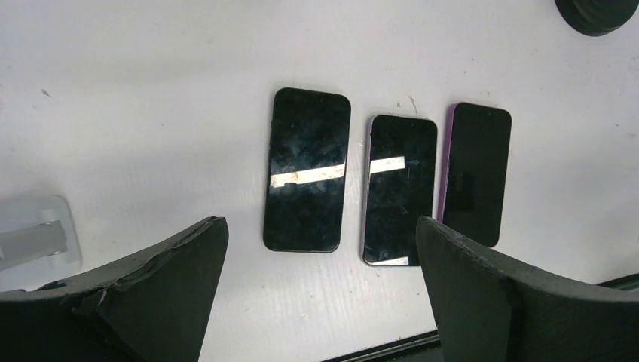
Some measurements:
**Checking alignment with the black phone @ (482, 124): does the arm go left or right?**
For the black phone @ (482, 124), it's right.

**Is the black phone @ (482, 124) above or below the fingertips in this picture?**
The black phone @ (482, 124) appears above the fingertips in the picture.

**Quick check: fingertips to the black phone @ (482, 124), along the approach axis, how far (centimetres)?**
Roughly 18.5 cm.

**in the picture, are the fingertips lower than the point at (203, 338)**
No.

